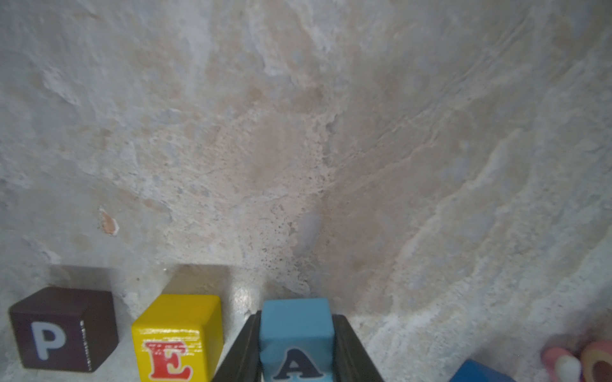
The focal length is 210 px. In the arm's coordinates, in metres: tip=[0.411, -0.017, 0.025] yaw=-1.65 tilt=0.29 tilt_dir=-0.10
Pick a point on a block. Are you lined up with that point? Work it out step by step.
Block: at (295, 334)
Going straight down, the gripper lands at: (298, 325)
Gap right in the image ≈ -0.001 m
Gap up in the image ≈ 0.005 m (measured in the arm's xy plane; from this camera angle, the point appears below the landing spot)
Image right, in the arm's axes = (cos(yaw), sin(yaw)) = (cos(-1.65), sin(-1.65)) = (-0.079, -0.997)
Image up, in the arm's axes = (-sin(yaw), cos(yaw)) = (0.997, -0.079)
Move = gap right × image right + gap up × image up = -0.001 × (-0.079, -0.997) + 0.005 × (0.997, -0.079) = (0.005, 0.001) m
Target = tip + move = (0.411, -0.017) + (0.005, 0.001) = (0.416, -0.016) m
Distance to move = √(0.005² + 0.001²) = 0.005 m
Lined up (within 0.02 m)? 0.005 < 0.02, so yes
